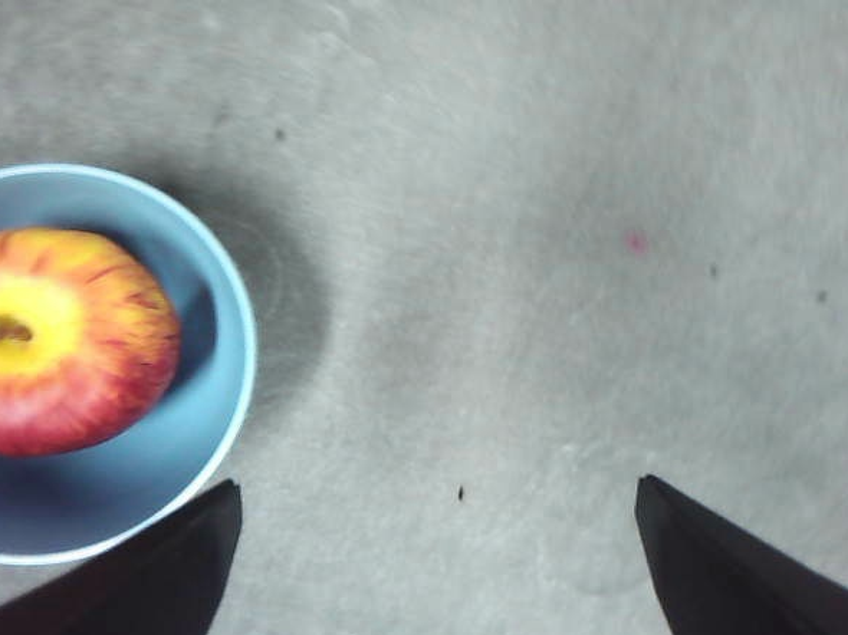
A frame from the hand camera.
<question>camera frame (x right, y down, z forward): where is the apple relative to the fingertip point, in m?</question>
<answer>(-0.106, -0.034, 0.065)</answer>
